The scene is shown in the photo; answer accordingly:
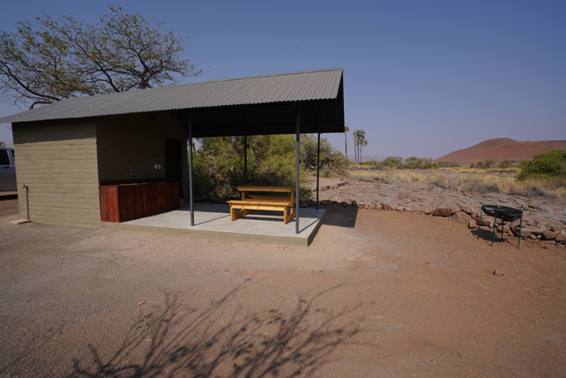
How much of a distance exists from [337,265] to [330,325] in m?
1.66

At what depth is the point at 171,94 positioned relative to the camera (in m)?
7.15

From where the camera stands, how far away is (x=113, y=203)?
6.26 m

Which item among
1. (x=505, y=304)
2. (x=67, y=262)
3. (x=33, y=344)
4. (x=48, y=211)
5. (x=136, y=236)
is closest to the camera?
(x=33, y=344)

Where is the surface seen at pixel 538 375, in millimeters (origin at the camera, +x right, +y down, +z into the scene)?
(1957, 1430, 2059)

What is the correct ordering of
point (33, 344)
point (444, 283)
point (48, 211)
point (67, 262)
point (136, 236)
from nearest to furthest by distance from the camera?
point (33, 344), point (444, 283), point (67, 262), point (136, 236), point (48, 211)

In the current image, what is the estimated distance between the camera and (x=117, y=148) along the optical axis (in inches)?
270

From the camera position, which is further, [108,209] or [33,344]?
[108,209]

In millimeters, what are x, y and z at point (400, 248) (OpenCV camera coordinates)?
(2281, 1161, 5230)

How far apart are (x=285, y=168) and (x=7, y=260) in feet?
27.9

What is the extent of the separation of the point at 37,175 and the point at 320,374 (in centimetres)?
837

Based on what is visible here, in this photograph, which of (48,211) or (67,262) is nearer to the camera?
(67,262)

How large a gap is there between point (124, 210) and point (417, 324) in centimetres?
637

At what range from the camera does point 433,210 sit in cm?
839

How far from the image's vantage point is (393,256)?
479 centimetres

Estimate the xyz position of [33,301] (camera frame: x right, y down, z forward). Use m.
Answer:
(-2.87, 1.30, 3.09)

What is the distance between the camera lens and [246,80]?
741 cm

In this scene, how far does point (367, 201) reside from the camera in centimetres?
1066

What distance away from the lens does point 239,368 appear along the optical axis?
2.12m

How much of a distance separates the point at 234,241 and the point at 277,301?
2.58 metres

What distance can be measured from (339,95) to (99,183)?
6.01m

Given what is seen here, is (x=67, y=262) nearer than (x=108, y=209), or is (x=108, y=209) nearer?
(x=67, y=262)

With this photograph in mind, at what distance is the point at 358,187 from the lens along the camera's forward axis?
15.4 m
